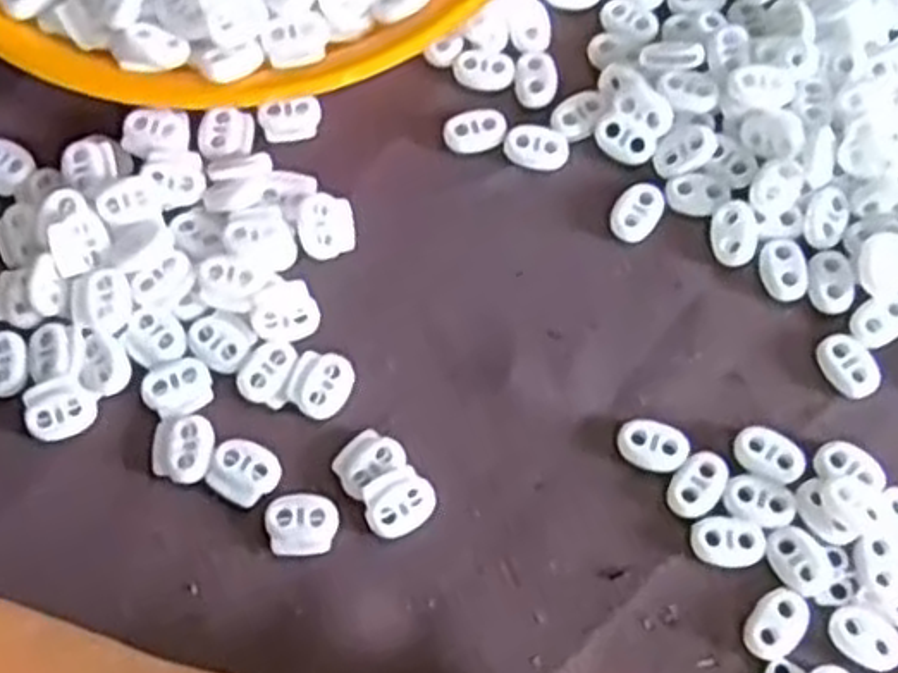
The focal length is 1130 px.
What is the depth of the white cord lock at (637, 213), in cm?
38.8
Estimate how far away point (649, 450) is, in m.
0.357
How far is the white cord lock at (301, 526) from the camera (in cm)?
35.1
